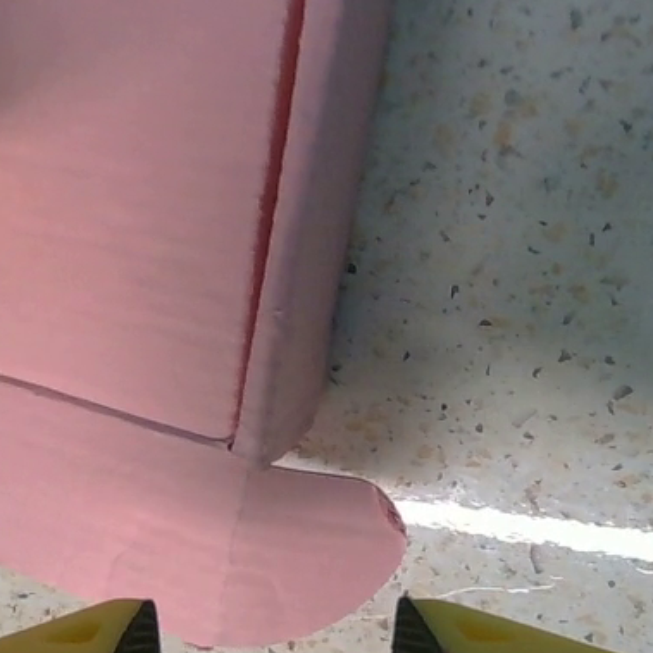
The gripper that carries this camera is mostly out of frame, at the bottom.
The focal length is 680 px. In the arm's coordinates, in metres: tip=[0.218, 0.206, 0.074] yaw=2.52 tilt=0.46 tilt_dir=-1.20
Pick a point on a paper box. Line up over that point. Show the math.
Paper box: at (59, 366)
Where the gripper would land: (345, 536)
Gap right in the image ≈ -0.055 m
Gap up in the image ≈ 0.029 m
Image right, in the arm's axes = (cos(yaw), sin(yaw)) = (cos(2.52), sin(2.52)) = (-0.813, 0.582)
Image up, in the arm's axes = (-sin(yaw), cos(yaw)) = (-0.582, -0.813)
Move = gap right × image right + gap up × image up = -0.055 × (-0.813, 0.582) + 0.029 × (-0.582, -0.813) = (0.028, -0.056) m
Goal = tip + move = (0.218, 0.206) + (0.028, -0.056) = (0.246, 0.150) m
Distance to move = √(0.028² + (-0.056)²) = 0.063 m
Already lined up (within 0.02 m)? 0.063 ≥ 0.02, so no
